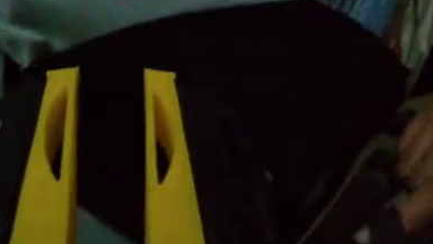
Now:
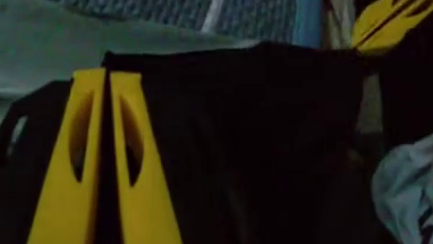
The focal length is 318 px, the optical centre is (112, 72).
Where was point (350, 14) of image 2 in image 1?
out of view
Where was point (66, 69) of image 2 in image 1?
out of view
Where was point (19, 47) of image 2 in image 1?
out of view
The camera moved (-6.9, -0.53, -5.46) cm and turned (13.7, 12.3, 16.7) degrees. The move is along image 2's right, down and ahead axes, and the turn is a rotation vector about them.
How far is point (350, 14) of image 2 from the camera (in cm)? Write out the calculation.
Same point in image 1: out of view, so can't triangulate
Estimated depth ≈ 39.1 cm
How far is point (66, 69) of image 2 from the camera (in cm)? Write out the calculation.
Same point in image 1: out of view, so can't triangulate
Estimated depth ≈ 30.2 cm
